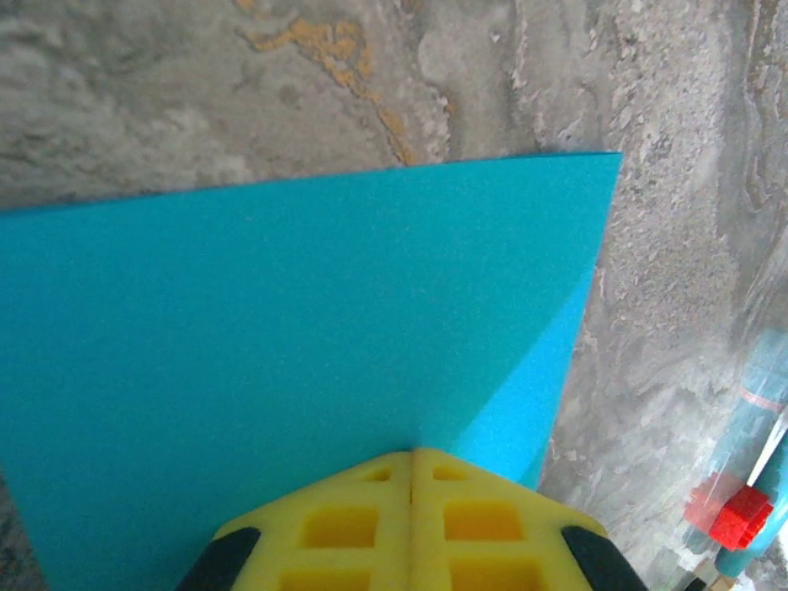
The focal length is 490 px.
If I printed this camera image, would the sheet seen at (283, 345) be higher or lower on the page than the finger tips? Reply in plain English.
In the camera image, the sheet seen at (283, 345) appears higher than the finger tips.
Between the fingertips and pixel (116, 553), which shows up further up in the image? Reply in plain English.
The fingertips are further up in the image.
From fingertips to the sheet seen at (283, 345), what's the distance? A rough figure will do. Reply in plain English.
roughly 0.04 meters
